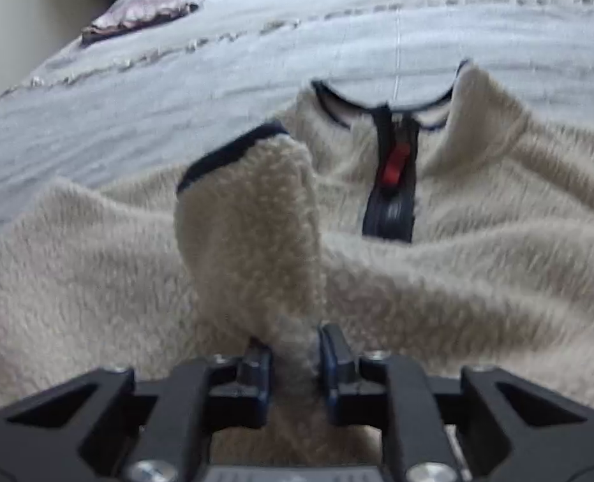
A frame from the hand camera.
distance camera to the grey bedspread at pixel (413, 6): 0.644 metres
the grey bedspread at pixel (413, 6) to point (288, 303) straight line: 0.659 metres
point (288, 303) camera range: 0.132 metres
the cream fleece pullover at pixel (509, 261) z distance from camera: 0.182 metres
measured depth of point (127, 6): 1.104 metres
